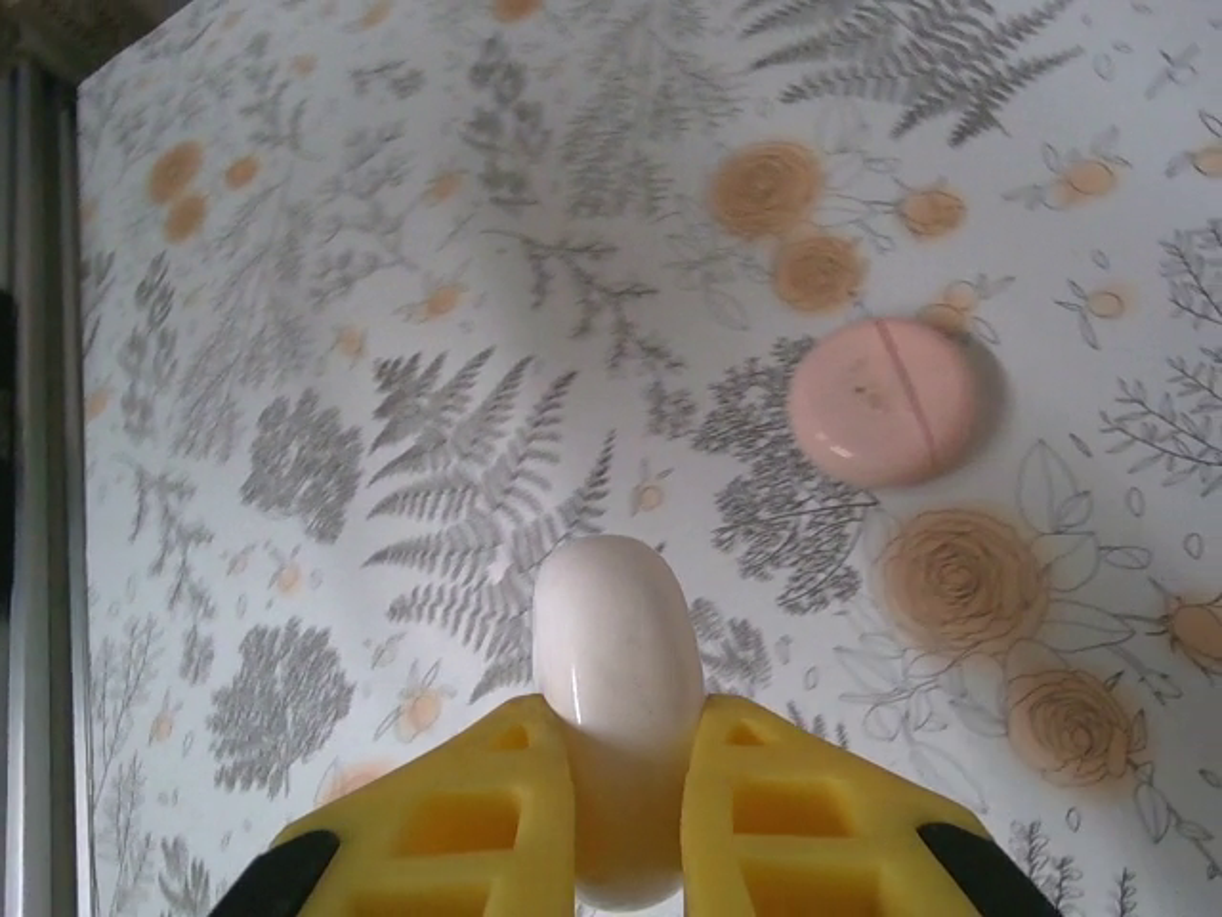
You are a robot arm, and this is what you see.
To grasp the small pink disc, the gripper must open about 1.9 inches.
